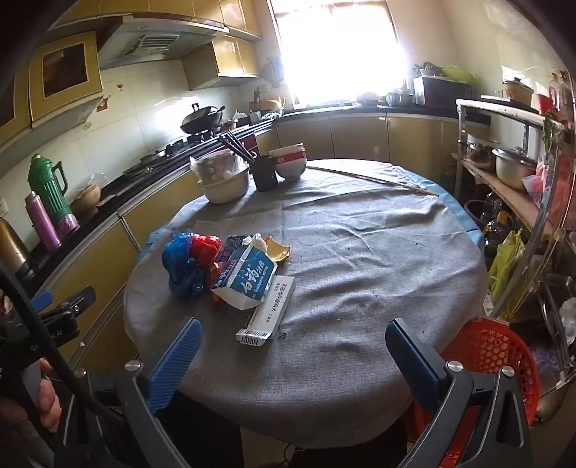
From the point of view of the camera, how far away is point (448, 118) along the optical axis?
1.048 meters

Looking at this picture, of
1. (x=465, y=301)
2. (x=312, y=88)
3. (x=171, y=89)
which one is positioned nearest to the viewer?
(x=465, y=301)

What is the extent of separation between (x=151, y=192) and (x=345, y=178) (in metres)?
0.686

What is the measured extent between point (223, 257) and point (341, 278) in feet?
0.659

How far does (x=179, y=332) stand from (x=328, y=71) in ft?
7.728

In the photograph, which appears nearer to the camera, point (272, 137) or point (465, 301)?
point (465, 301)

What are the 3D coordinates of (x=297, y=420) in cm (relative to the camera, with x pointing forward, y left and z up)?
(18.8, -0.6, -17.8)

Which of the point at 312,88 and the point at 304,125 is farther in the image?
the point at 312,88

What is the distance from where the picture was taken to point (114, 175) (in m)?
0.925

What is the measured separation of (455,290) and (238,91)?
98.93 inches

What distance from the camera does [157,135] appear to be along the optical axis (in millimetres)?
1144

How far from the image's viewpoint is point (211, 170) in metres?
0.613

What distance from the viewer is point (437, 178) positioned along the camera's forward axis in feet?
4.379

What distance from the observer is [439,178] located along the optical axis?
4.368ft

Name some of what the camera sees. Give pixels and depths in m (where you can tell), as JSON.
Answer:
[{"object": "red basket", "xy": [493, 356]}, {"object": "round worktop", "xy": [360, 259], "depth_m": 0.354}, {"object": "dark cup", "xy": [265, 175], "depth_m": 0.656}, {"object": "blue plastic bag", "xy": [180, 265], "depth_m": 0.320}, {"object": "yellow scrap", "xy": [277, 250], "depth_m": 0.394}, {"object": "torn blue-and-white carton", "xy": [248, 279], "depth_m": 0.299}]

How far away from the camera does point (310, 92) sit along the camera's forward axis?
1.778 m

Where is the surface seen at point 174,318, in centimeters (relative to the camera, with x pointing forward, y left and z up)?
(32.7, 19.8, -10.9)

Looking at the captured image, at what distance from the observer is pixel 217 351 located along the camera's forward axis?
26.8cm
